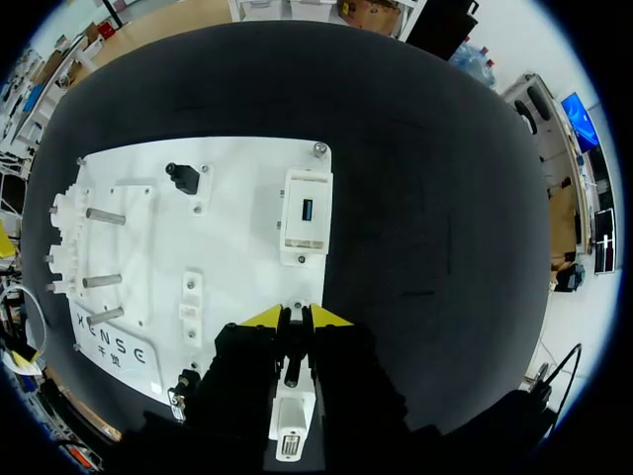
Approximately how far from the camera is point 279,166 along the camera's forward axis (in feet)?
0.45

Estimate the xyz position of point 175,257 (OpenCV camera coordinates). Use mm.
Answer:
(-93, 19, 129)

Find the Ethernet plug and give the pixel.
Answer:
(292,350)

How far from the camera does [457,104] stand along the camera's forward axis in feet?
0.54

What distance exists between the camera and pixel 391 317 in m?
0.15

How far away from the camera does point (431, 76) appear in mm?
166

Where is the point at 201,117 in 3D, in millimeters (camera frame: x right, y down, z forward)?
(-92, -101, 148)

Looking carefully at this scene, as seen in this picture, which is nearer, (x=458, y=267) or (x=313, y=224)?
(x=313, y=224)

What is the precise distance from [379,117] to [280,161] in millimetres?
101

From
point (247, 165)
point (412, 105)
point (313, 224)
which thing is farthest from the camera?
point (412, 105)

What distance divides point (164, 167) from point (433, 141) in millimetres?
241

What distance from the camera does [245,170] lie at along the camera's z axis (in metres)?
0.14

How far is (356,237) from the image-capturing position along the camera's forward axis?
0.15m

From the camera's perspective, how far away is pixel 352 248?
150 mm

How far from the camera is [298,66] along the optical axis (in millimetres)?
157

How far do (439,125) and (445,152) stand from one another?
0.105ft

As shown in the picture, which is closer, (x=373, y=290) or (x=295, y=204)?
(x=295, y=204)

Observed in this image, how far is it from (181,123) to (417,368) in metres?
0.32
